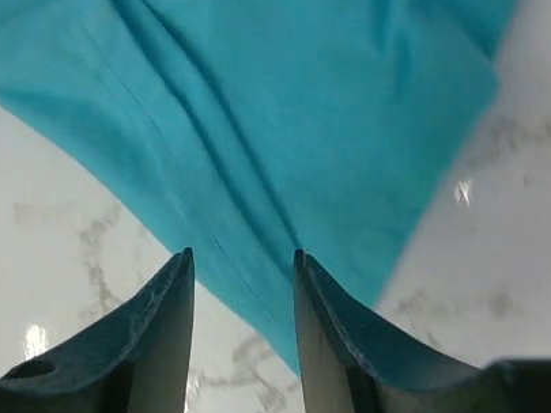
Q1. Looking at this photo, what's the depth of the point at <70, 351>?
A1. 0.082 meters

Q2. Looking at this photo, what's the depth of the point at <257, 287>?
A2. 0.194 meters

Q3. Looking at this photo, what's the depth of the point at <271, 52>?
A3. 0.167 meters

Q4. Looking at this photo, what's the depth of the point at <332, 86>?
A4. 0.165 meters

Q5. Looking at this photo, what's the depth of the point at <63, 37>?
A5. 0.174 meters

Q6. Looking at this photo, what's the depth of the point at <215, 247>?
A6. 0.192 meters

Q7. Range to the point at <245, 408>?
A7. 0.214 meters

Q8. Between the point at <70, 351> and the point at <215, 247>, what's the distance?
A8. 0.111 meters

